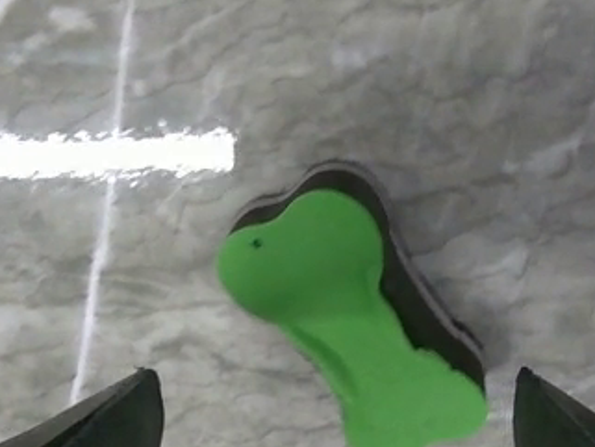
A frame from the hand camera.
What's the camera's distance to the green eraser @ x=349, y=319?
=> ~159 millimeters
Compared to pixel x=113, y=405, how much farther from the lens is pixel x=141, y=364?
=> ~79 millimeters
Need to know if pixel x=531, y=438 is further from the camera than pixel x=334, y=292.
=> no
